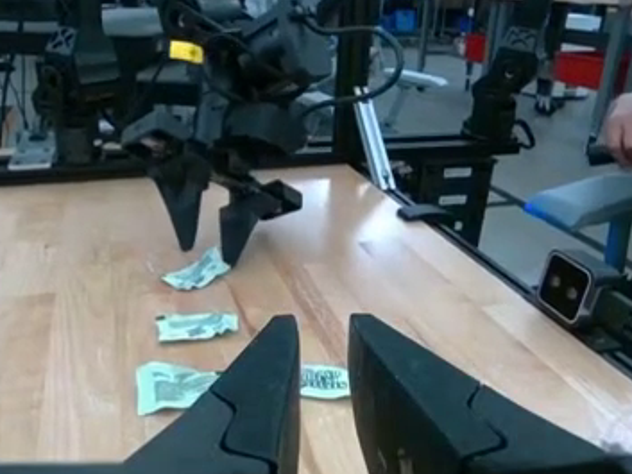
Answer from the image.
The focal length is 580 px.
How far is the surface at (452, 308) located from the surface at (307, 72)? Answer: 0.230 metres
quick check: the surface at (97, 297) or the surface at (353, 242) closer to cam? Answer: the surface at (97, 297)
Determine the distance from the surface at (518, 143) to the surface at (353, 242). Answer: 0.443 metres
Taking depth into account, what's the distance between the surface at (394, 194) and the surface at (486, 190)? Answer: 0.246 metres
Who's farther from the camera here, the surface at (452, 308) or the surface at (518, 143)? Answer: the surface at (518, 143)
i need the depth for the surface at (307, 72) Answer: 0.494 metres
